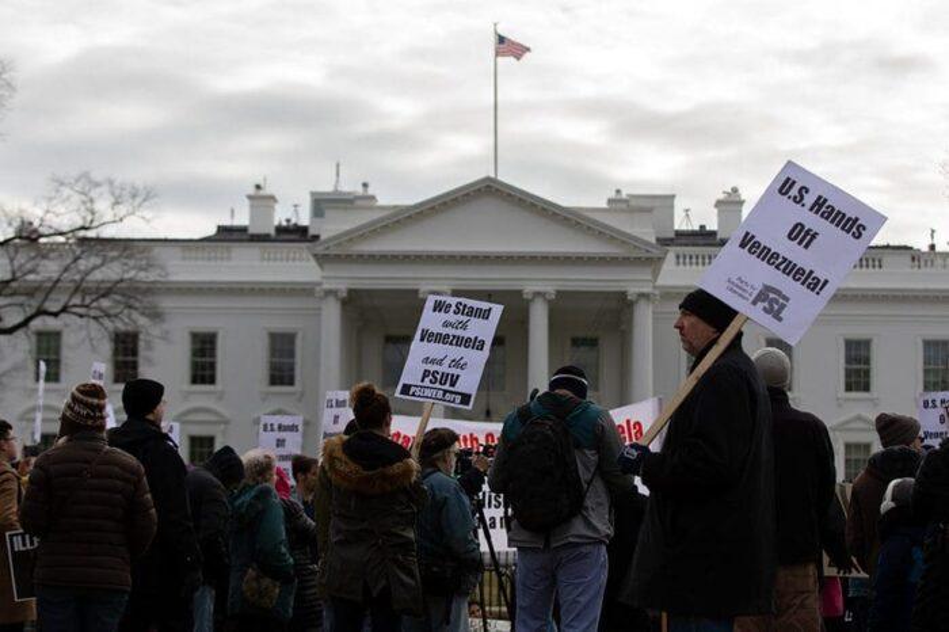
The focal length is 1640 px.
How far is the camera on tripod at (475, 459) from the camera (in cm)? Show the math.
Edge pixels: (456, 459), (494, 459)
True size ≈ 26.7 cm
Size in the image = 494 − 456 = 38 px
Distance from the camera = focal length × true size ÷ size in the image = 1640 × 26.7 ÷ 38 = 1152.3 cm
